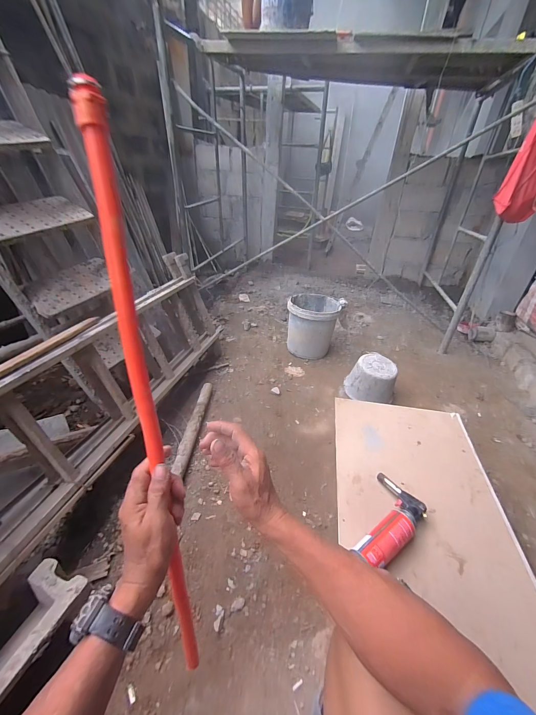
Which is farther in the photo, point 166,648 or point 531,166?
point 531,166

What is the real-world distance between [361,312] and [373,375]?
1140mm

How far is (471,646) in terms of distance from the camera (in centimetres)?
30.9

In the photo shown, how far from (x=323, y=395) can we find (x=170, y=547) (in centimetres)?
119.8

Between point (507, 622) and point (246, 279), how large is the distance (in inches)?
102.29

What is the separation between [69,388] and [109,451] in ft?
2.180

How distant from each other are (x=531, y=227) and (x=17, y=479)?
287.0 cm

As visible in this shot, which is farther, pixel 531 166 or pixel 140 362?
pixel 531 166

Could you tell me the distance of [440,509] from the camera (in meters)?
0.793

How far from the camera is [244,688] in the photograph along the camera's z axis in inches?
25.92

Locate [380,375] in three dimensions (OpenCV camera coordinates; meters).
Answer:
(0.524, 0.082, 1.380)

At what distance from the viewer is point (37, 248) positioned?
4.146ft

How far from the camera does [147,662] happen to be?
2.278 ft

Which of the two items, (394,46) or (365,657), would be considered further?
(394,46)

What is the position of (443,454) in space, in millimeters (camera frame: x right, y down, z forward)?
(554, 305, 935)

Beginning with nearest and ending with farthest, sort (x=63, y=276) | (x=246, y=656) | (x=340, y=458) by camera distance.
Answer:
(x=246, y=656), (x=340, y=458), (x=63, y=276)

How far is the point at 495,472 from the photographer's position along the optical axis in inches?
45.86

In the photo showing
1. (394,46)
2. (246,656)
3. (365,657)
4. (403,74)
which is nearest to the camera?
(365,657)

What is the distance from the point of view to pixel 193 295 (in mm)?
1633

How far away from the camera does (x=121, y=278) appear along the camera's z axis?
314mm

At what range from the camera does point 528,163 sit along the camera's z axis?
1.322m

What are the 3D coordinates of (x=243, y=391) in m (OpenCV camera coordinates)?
(-0.123, 0.172, 1.503)

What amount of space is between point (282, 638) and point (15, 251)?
1.602 m
